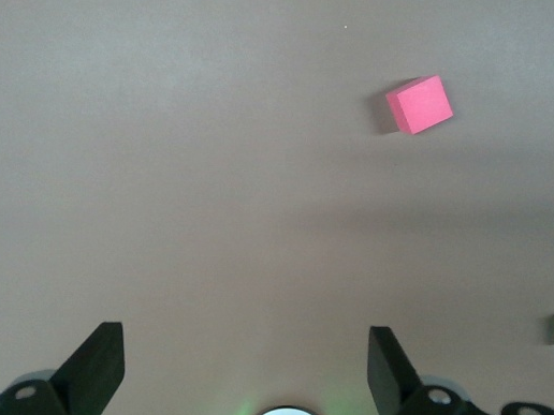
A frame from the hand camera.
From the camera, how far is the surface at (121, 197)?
649 mm

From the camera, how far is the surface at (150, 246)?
670 mm

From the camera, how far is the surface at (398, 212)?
650 mm

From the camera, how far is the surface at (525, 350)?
711 mm

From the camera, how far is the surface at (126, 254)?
674 mm

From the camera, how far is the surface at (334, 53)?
589 mm

